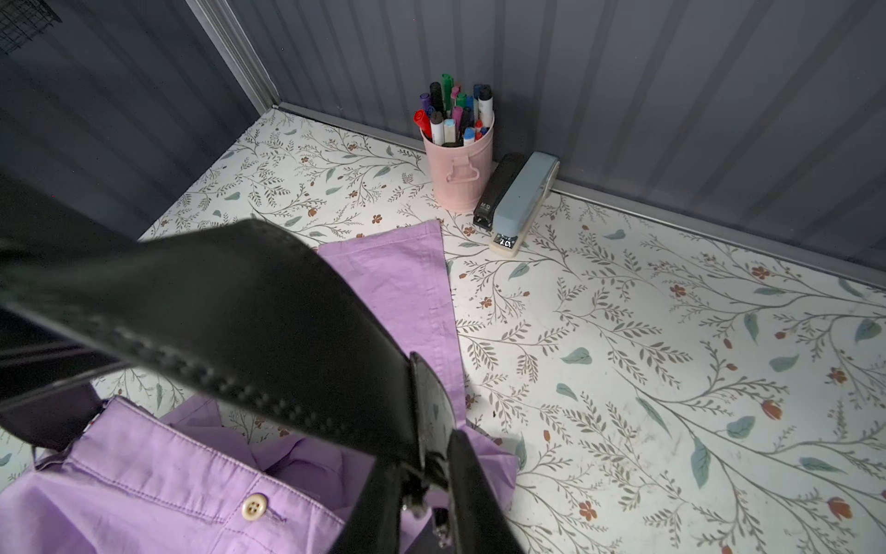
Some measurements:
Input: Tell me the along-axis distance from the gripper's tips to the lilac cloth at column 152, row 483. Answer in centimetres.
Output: 6.1 centimetres
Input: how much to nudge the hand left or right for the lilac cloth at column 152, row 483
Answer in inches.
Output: left 7.2 inches
